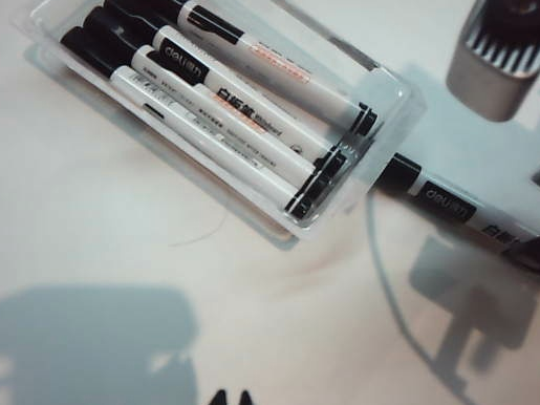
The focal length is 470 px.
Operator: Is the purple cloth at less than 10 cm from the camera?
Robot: I can't see the purple cloth here.
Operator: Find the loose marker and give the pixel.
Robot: (426, 189)
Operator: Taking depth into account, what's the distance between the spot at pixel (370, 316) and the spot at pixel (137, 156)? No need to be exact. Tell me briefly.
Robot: About 14 cm.
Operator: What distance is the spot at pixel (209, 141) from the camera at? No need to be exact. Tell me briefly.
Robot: Roughly 22 cm.
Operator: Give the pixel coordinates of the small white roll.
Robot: No small white roll in view, so I can't say.
